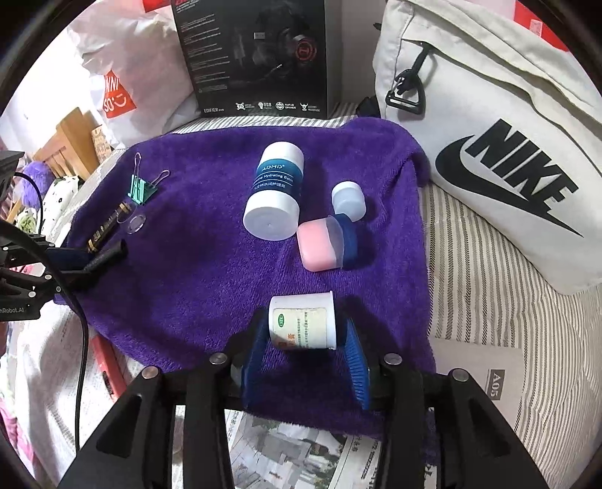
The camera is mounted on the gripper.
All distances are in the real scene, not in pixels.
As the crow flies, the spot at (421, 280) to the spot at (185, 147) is 26 centimeters.
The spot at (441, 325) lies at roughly 13 centimeters from the camera.
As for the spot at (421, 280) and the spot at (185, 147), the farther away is the spot at (185, 147).
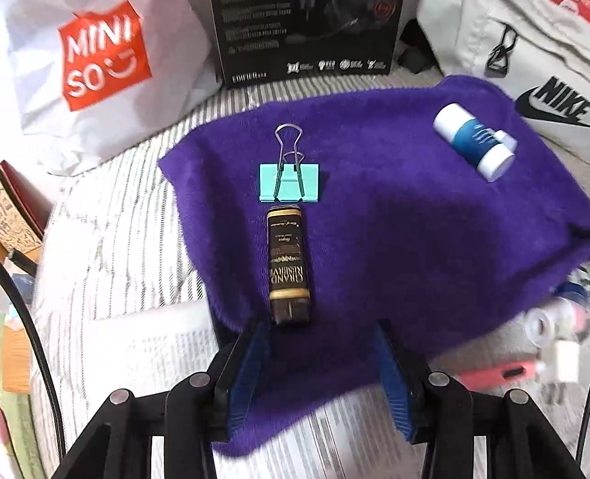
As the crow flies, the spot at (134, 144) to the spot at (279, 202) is 19 centimeters.
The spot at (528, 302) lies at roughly 15 centimeters from the camera.
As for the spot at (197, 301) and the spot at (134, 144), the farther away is the spot at (134, 144).
